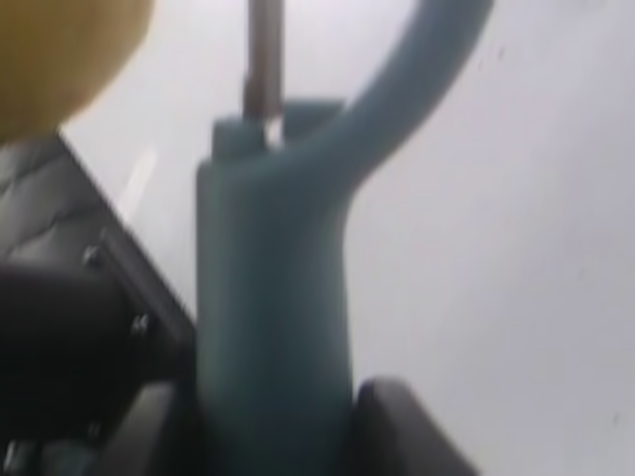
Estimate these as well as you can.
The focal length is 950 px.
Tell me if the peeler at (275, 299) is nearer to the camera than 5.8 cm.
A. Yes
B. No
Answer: B.
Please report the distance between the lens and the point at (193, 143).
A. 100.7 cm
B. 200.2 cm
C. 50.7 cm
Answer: C.
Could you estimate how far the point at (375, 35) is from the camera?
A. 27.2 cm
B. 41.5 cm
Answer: B.
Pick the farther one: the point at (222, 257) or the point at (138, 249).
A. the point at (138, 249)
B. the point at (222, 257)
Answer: A.
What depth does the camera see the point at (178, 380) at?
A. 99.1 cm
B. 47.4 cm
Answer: B.
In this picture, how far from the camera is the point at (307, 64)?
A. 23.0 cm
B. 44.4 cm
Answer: B.
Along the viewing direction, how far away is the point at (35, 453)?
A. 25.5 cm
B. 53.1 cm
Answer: B.
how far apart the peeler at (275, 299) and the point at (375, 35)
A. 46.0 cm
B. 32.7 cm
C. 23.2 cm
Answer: B.
